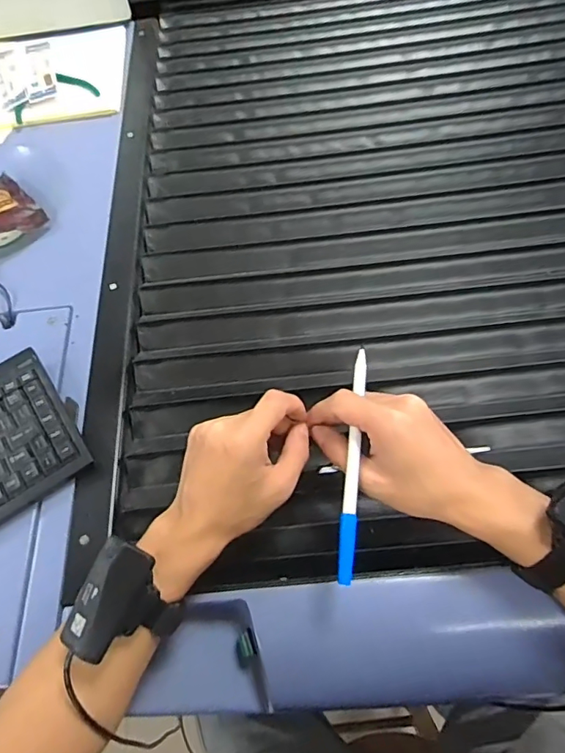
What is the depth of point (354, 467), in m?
0.363
